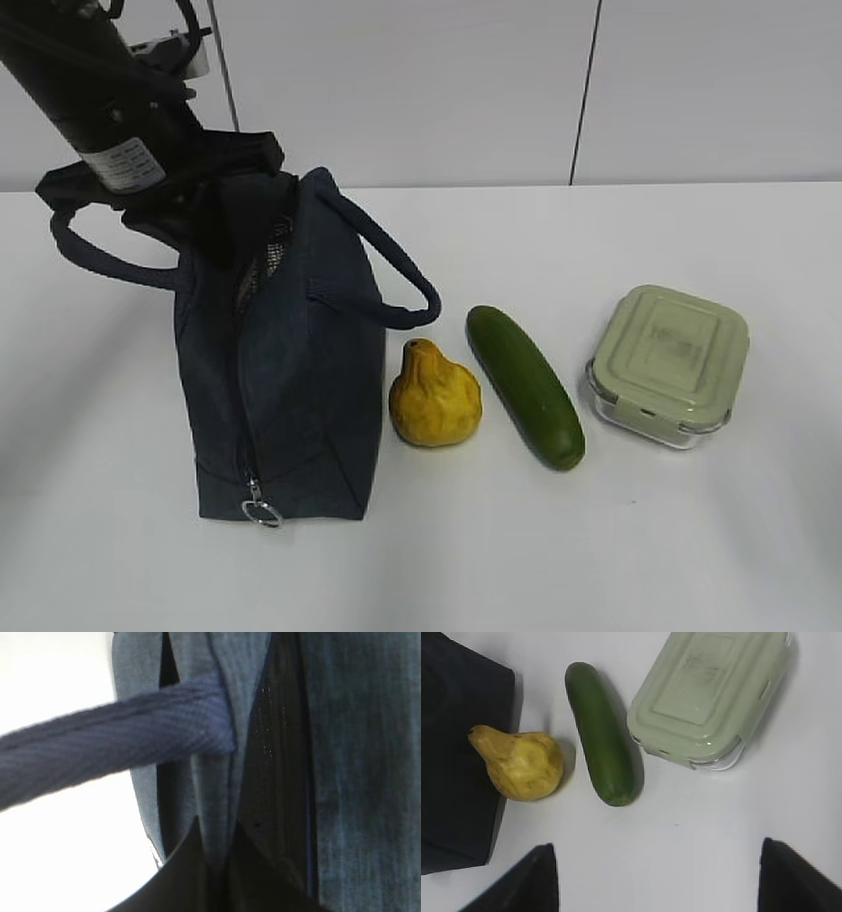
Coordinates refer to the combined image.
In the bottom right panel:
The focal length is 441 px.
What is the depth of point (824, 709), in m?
0.362
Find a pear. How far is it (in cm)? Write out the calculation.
Location: (523, 763)
Edges: (485, 761), (571, 770)
Apparent size = √((571 - 485)² + (770 - 761)²) = 86 px
Physical size ≈ 8.1 cm
Distance from the camera = focal length × physical size / apparent size = 441 × 8.1 / 86 = 41.5 cm
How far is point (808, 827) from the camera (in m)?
0.330
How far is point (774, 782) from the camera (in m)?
0.354
